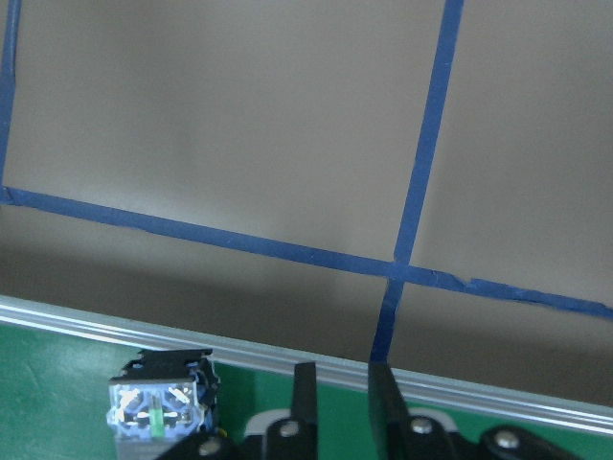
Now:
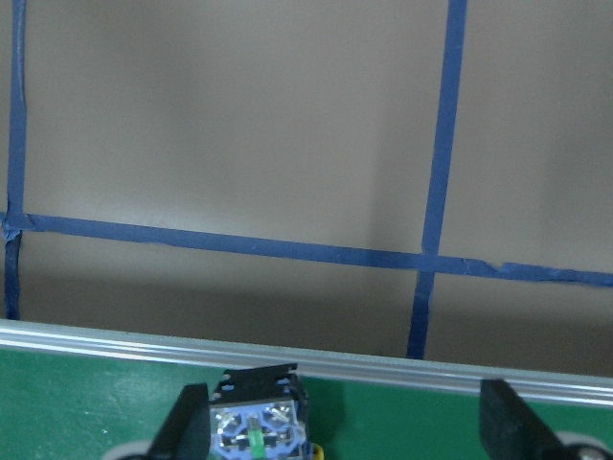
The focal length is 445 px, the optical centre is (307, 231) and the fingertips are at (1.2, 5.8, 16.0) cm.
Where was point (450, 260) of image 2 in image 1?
[420, 271]
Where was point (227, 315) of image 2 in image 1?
[195, 306]
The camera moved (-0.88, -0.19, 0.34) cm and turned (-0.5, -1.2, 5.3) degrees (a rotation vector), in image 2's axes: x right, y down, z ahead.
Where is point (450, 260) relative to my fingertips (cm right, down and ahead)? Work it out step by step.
Match in image 1: (420, 271)
Lens distortion: small
With the camera's turn undone = (420, 271) rotated by (0.5, 1.2, -5.3) degrees = (433, 256)
Shift in x = 433 - 450 = -17 px
Pixels from centre = 433 - 307 = 126 px
Depth = (focal length * move right - pixels from centre * move ahead) / shift = (445 * (-0.88) - 126 * 0.34) / (-17) = (-391.6 - 42.84) / (-17) = -434.44 / (-17) = 25.6 cm
Right of the camera = (x - centre x) * depth / focal length = (450 - 307) * 25.6 / 445 = 8.2 cm
Down from the camera = (y - centre y) * depth / focal length = (260 - 231) * 25.6 / 445 = 1.7 cm
Offset = (right, down, depth) - fingertips = (8.2, 1.7, 25.6) - (1.2, 5.8, 16.0) = (7.0, -4.1, 9.6) cm
Would the fingertips close on that exact spot? no
